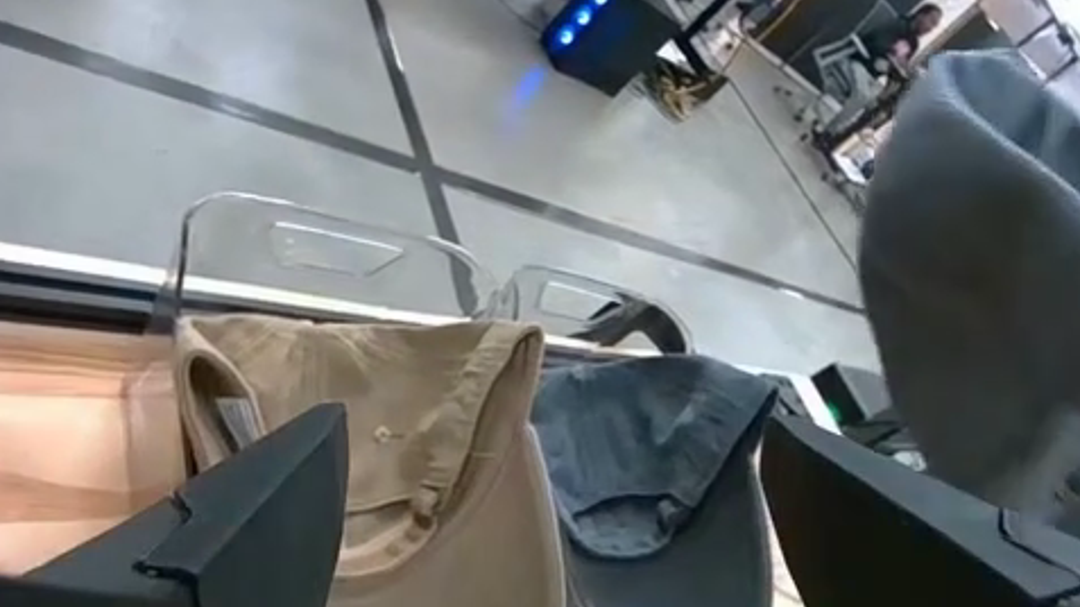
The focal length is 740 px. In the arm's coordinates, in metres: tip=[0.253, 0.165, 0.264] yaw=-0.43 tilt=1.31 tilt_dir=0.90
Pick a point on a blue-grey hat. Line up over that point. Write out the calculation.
Blue-grey hat: pixel (660, 454)
Going straight down, the gripper lands: below the picture
Error right in the picture ≈ 0.253 m
Error up in the picture ≈ 0.242 m
Picture right, in the arm's axes = (cos(yaw), sin(yaw)) = (cos(-0.43), sin(-0.43)) = (0.909, -0.417)
Picture up, in the arm's axes = (-sin(yaw), cos(yaw)) = (0.417, 0.909)
Move = error right × picture right + error up × picture up = 0.253 × (0.909, -0.417) + 0.242 × (0.417, 0.909) = (0.331, 0.114) m
Target = tip + move = (0.253, 0.165) + (0.331, 0.114) = (0.584, 0.279) m
Distance to move = √(0.331² + 0.114²) = 0.350 m
Already lined up (within 0.02 m)? 0.350 ≥ 0.02, so no
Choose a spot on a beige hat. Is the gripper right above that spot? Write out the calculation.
Beige hat: pixel (404, 472)
Going straight down, the gripper lands: below the picture
Error right in the picture ≈ 0.092 m
Error up in the picture ≈ 0.171 m
Picture right, in the arm's axes = (cos(yaw), sin(yaw)) = (cos(-0.43), sin(-0.43)) = (0.909, -0.417)
Picture up, in the arm's axes = (-sin(yaw), cos(yaw)) = (0.417, 0.909)
Move = error right × picture right + error up × picture up = 0.092 × (0.909, -0.417) + 0.171 × (0.417, 0.909) = (0.155, 0.117) m
Target = tip + move = (0.253, 0.165) + (0.155, 0.117) = (0.408, 0.282) m
Distance to move = √(0.155² + 0.117²) = 0.194 m
Lined up (within 0.02 m)? 0.194 ≥ 0.02, so no
